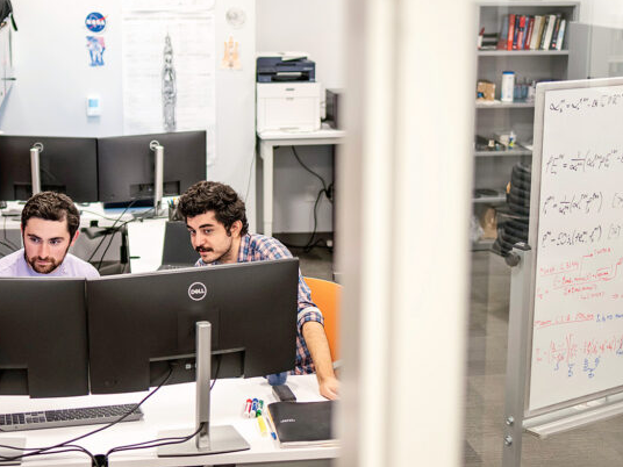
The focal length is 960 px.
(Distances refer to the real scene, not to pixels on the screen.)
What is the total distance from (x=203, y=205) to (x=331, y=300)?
629mm

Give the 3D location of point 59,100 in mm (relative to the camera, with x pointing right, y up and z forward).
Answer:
(-1782, 942, 6649)

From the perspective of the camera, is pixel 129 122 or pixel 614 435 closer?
pixel 614 435

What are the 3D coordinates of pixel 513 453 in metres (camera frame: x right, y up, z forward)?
(0.63, -0.69, 3.07)

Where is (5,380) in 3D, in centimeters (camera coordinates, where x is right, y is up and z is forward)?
(-93, -45, 287)

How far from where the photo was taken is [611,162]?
2885mm

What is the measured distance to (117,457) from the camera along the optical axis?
2902 mm

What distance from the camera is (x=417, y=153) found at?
808 mm

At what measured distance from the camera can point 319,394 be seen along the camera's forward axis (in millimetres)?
3357

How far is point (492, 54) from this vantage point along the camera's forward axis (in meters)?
2.26

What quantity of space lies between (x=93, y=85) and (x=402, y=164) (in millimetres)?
6143

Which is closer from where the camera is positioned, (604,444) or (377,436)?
(377,436)

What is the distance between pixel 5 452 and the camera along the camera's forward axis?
2.90m

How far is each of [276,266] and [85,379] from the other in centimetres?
68

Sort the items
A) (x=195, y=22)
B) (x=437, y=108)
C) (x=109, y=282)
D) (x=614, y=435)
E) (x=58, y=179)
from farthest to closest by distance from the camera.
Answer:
(x=195, y=22), (x=58, y=179), (x=614, y=435), (x=109, y=282), (x=437, y=108)

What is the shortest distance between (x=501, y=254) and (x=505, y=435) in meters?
0.57

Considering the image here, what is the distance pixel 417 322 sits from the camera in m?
0.84

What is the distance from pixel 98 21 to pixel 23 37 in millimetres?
531

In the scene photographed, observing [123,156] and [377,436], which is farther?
[123,156]

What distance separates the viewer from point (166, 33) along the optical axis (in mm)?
6613

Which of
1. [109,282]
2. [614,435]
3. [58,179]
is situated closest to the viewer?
[109,282]

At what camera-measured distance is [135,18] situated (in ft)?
21.6

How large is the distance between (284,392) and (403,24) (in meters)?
2.64
